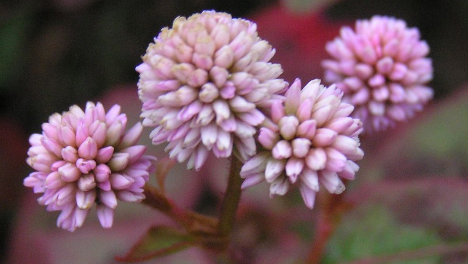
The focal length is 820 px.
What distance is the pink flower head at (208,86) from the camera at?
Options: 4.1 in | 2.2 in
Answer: 2.2 in
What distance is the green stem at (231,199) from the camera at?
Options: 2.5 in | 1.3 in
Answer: 2.5 in
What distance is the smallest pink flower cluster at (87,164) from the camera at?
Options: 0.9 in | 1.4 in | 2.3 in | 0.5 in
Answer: 2.3 in
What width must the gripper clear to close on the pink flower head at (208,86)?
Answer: 0.4 in.
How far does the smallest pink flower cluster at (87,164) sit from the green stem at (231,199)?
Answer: 0.5 in.
